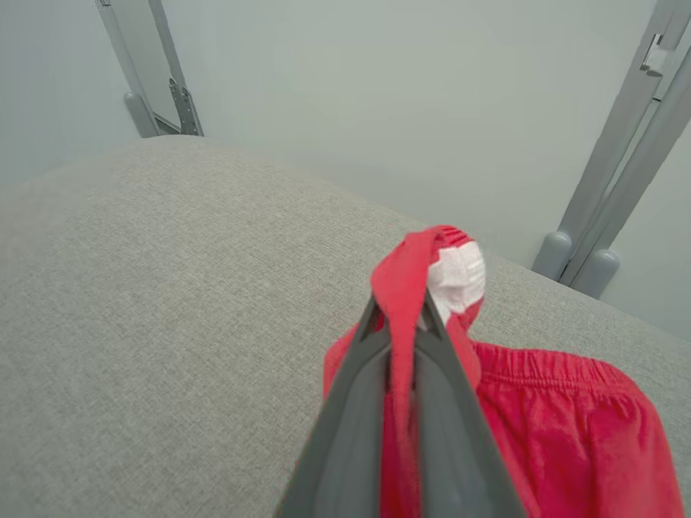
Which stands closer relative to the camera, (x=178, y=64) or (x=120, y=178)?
(x=120, y=178)

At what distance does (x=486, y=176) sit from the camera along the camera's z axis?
0.533 meters

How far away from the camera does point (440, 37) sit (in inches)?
18.47

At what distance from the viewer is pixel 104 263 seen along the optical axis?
0.281 m

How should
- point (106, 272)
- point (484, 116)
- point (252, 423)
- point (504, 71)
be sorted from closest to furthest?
point (252, 423) → point (106, 272) → point (504, 71) → point (484, 116)

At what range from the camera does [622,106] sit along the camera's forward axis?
371mm

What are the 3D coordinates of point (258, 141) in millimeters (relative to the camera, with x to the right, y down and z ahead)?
(-208, -285, 888)

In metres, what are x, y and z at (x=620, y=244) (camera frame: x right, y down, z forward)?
(0.382, -0.019, 0.451)

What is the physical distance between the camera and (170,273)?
0.884 feet

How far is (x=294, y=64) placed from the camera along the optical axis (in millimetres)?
680

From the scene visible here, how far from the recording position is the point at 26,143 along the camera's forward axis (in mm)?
805

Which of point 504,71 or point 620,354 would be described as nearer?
point 620,354

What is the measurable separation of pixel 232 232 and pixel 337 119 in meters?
0.454

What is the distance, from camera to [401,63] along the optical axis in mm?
529

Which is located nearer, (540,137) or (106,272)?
(106,272)

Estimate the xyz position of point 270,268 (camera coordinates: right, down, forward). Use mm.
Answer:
(-54, 7, 269)

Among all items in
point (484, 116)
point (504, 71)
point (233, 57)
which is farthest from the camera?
point (233, 57)

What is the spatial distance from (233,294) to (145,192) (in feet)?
0.587

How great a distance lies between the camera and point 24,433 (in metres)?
0.190

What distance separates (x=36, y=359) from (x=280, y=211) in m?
0.193

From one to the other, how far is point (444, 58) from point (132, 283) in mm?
467

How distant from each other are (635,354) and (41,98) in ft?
3.576

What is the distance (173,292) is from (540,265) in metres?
0.523
